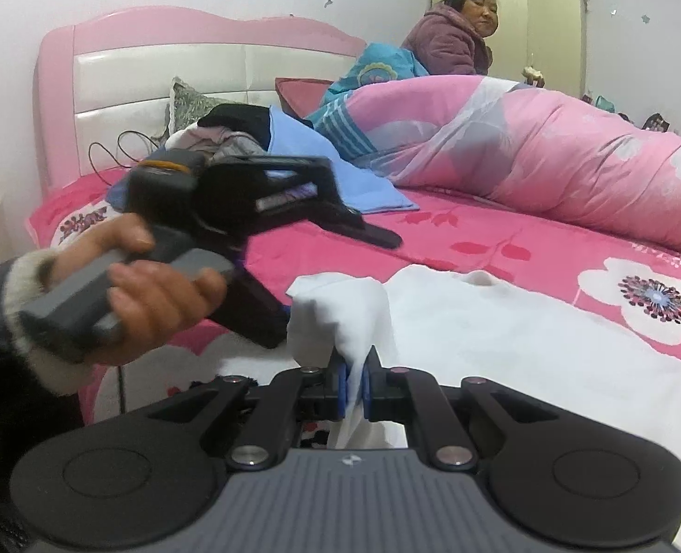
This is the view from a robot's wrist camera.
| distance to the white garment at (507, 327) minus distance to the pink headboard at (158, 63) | -0.604 m |
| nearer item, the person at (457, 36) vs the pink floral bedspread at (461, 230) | the pink floral bedspread |
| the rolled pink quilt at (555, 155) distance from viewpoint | 0.511 m |
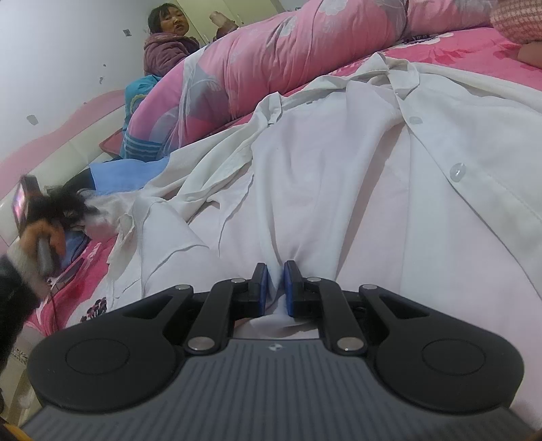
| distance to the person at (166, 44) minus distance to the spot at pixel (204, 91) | 0.201 m |
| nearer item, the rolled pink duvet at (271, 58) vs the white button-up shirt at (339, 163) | the white button-up shirt |
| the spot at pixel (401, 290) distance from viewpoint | 0.100 m |
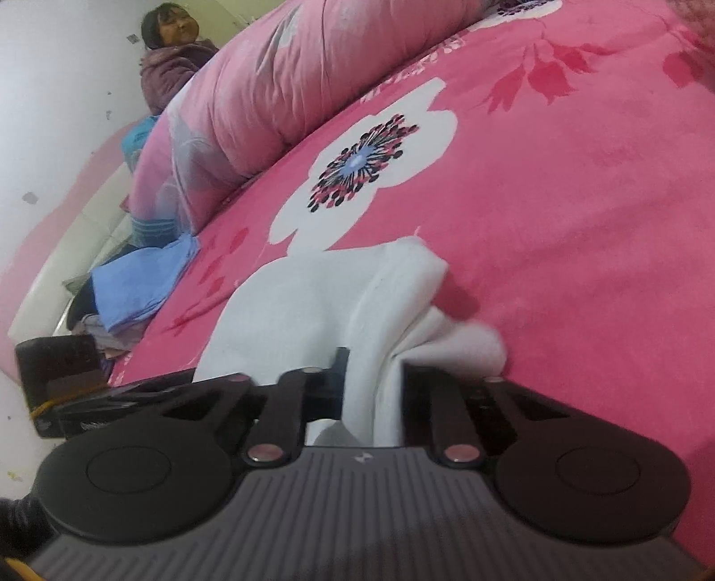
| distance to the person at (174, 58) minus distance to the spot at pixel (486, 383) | 0.643 m |
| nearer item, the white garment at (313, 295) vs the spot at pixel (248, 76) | the white garment at (313, 295) |
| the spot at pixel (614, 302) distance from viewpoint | 0.100 m |
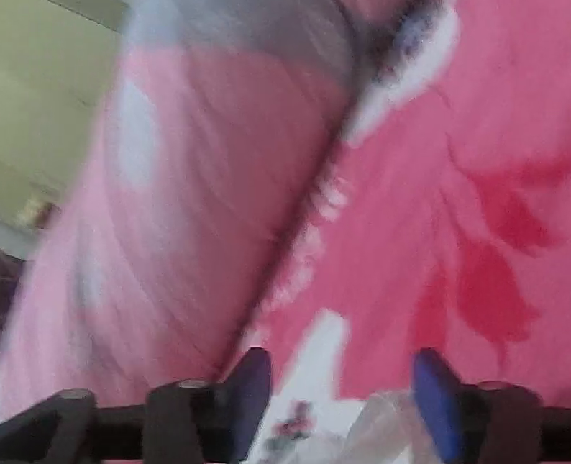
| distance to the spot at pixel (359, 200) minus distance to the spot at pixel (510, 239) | 0.178 m |
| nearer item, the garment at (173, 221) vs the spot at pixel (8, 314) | the garment at (173, 221) |
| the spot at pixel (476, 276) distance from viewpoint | 0.240 m |
